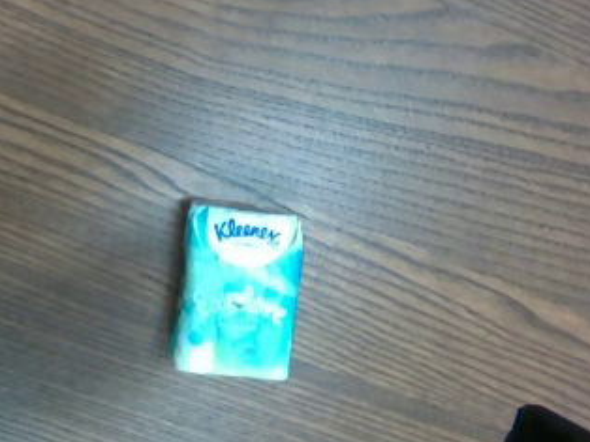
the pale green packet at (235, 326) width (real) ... 5.0 cm.
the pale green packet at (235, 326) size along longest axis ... 7.2 cm.
